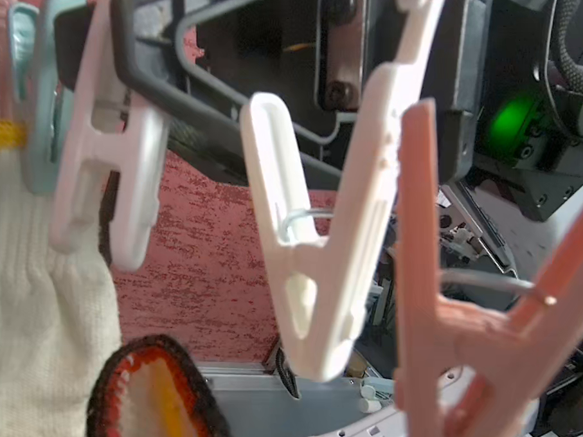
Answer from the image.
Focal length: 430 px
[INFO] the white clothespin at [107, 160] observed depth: 9.3 centimetres
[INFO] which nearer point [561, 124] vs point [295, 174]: Point [295, 174]
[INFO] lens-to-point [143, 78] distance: 8.7 centimetres
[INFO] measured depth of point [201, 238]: 57.9 centimetres
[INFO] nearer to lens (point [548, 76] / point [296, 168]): Point [296, 168]
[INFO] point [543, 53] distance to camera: 22.1 centimetres
